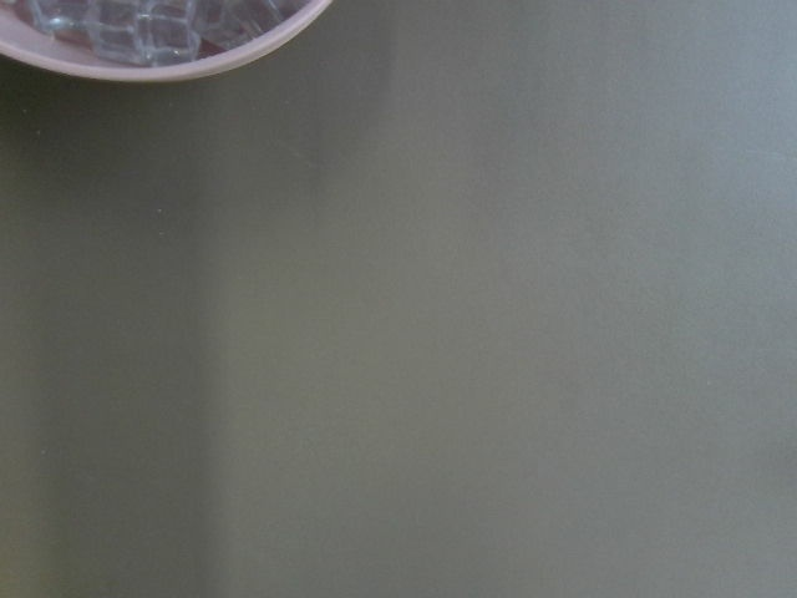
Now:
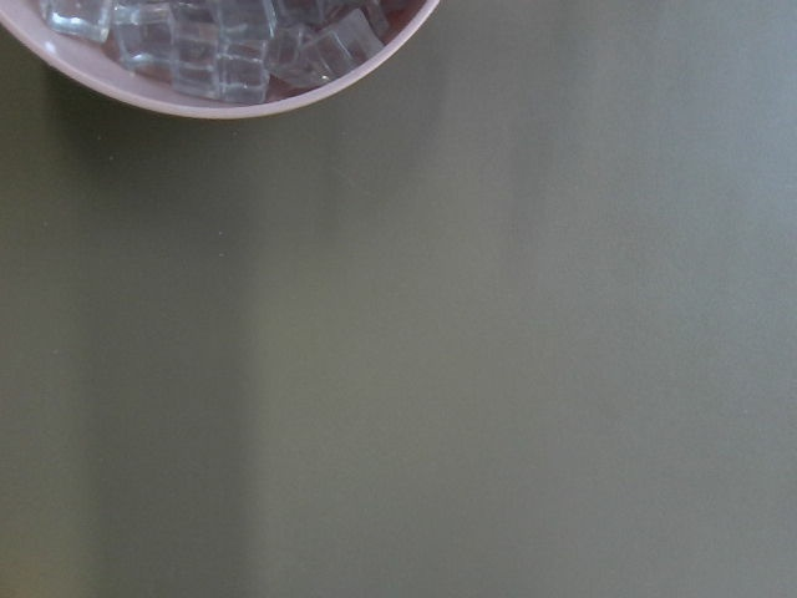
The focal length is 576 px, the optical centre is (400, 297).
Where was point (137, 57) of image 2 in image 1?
[54, 21]
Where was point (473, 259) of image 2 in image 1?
[428, 233]
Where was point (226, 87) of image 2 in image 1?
[152, 52]
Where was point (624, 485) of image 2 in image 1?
[588, 460]
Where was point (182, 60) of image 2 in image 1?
[101, 22]
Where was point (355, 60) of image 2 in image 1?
[285, 17]
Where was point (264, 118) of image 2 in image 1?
[201, 88]
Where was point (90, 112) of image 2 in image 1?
[13, 84]
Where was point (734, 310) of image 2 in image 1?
[695, 280]
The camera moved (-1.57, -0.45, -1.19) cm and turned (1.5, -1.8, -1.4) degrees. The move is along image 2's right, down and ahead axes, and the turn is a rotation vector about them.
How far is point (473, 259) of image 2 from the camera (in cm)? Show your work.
Same point in image 1: (428, 233)
Lens distortion: small
Corrected for the turn = (428, 233) rotated by (-1.5, 1.8, 1.4) degrees = (447, 249)
Parallax in x = 447 − 473 = -26 px
Pixels from centre = 447 − 400 = 47 px
Depth = (focal length × move right − pixels from centre × move ahead) ÷ parallax = (576 × (-1.57) − 47 × (-1.19)) ÷ (-26) = (-904.32 − (-55.93)) ÷ (-26) = -848.39 ÷ (-26) = 32.6 cm
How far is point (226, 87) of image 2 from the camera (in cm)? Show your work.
Same point in image 1: (152, 52)
Lens distortion: small
Corrected for the turn = (152, 52) rotated by (-1.5, 1.8, 1.4) degrees = (181, 67)
Parallax in x = 181 − 226 = -45 px
Pixels from centre = 181 − 400 = -219 px
Depth = (focal length × move right − pixels from centre × move ahead) ÷ parallax = (576 × (-1.57) − (-219) × (-1.19)) ÷ (-45) = (-904.32 − 260.61) ÷ (-45) = -1164.93 ÷ (-45) = 25.9 cm
